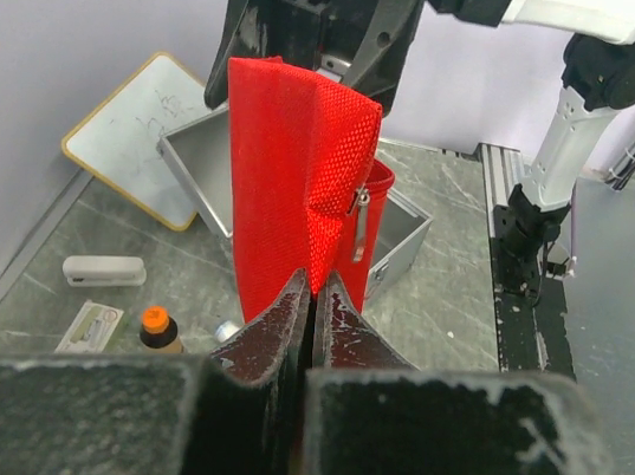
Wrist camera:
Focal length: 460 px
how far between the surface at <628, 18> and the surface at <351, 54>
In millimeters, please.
309 millimeters
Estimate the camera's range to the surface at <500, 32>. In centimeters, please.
80.7 centimeters
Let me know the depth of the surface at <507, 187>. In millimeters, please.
916 millimeters
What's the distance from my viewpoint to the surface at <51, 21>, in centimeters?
65.5 centimeters
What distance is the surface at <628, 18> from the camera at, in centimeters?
42.9 centimeters
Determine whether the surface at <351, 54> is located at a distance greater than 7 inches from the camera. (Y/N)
Y
